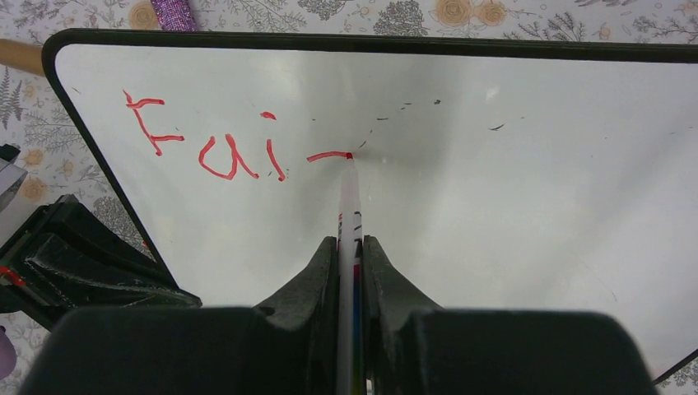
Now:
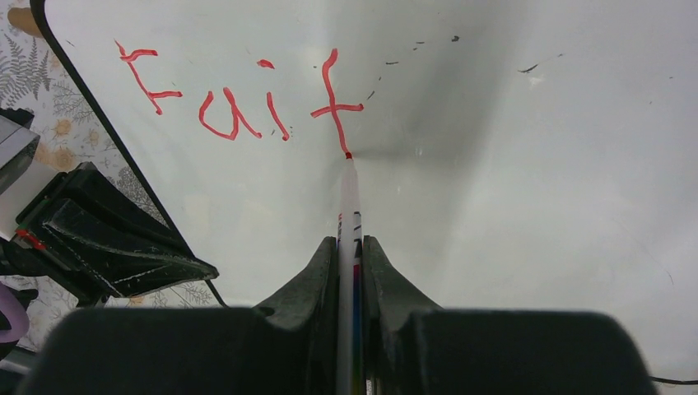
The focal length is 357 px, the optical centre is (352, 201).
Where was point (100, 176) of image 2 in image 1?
[83, 209]
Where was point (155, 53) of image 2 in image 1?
[161, 102]
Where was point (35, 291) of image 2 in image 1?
[4, 329]
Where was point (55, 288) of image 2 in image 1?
[16, 325]
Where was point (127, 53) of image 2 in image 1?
[133, 101]
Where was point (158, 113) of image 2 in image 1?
[158, 154]
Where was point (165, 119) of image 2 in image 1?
[165, 160]
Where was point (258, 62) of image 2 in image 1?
[261, 114]
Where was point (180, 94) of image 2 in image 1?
[182, 138]
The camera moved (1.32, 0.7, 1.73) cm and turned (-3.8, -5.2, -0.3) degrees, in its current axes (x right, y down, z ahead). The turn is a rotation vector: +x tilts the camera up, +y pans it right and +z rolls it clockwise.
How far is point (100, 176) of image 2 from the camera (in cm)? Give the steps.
Match in image 1: (83, 209)
Lens distortion: small
Without the rotation = (83, 209) rotated by (3.8, 5.2, 0.3) degrees = (131, 184)
Parallax in x = 131 - 100 = 31 px
Pixels from centre = 131 - 352 = -221 px
Depth = (focal length * move right - pixels from centre * move ahead) / parallax = (357 * 1.32 - (-221) * 1.73) / 31 = (471.24 - (-382.33)) / 31 = 853.57 / 31 = 27.5 cm
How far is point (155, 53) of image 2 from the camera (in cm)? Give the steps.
Match in image 1: (161, 102)
Lens distortion: small
Without the rotation = (161, 102) rotated by (3.8, 5.2, 0.3) degrees = (198, 80)
Parallax in x = 198 - 155 = 43 px
Pixels from centre = 198 - 352 = -154 px
Depth = (focal length * move right - pixels from centre * move ahead) / parallax = (357 * 1.32 - (-154) * 1.73) / 43 = (471.24 - (-266.42)) / 43 = 737.66 / 43 = 17.2 cm
